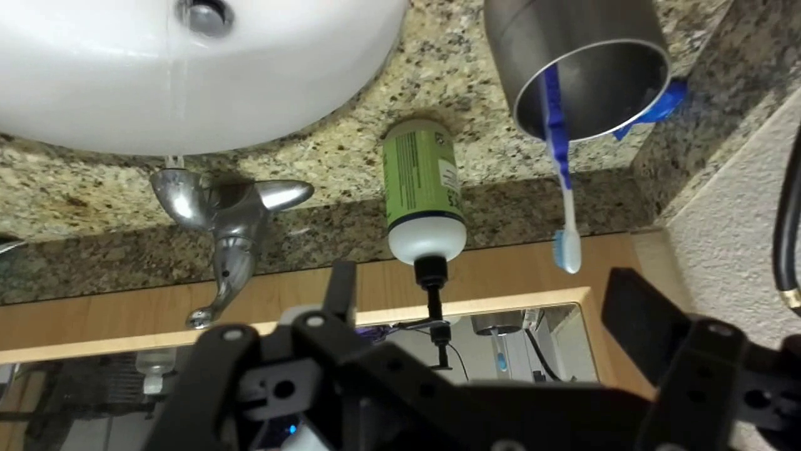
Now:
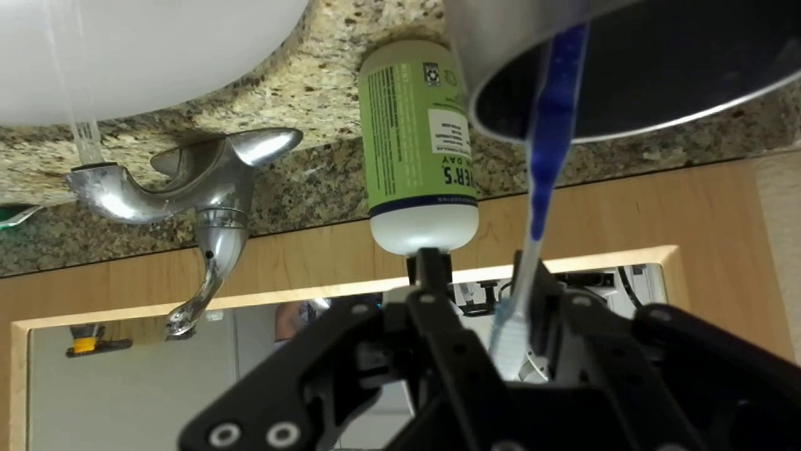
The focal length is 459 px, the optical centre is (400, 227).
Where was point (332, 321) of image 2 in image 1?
on the gripper
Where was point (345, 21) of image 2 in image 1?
[391, 98]
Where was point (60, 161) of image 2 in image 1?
[95, 187]
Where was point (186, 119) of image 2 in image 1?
[231, 162]
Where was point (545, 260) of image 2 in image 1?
[499, 296]
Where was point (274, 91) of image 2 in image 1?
[315, 145]
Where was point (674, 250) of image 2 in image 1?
[588, 290]
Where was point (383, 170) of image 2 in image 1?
[406, 193]
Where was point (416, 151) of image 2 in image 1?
[430, 183]
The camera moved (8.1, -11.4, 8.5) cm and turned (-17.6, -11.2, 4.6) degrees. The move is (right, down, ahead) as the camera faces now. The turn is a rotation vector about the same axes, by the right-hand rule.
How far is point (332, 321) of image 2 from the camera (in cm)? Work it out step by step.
Match in image 1: it moves with the camera, so can't triangulate
Estimated depth: about 11.4 cm
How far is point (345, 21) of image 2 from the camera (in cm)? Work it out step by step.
Match in image 1: (391, 98)
Lens distortion: small
With the camera's turn undone = (391, 98) rotated by (17.6, 11.2, -4.6) degrees = (469, -81)
Shift in x = 469 - 345 = 124 px
Pixels from centre = 469 - 400 = 69 px
Depth = (focal length * move right - pixels from centre * move ahead) / shift = (459 * 8.1 - 69 * 8.5) / 124 = (3717.9 - 586.5) / 124 = 3131.4 / 124 = 25.3 cm
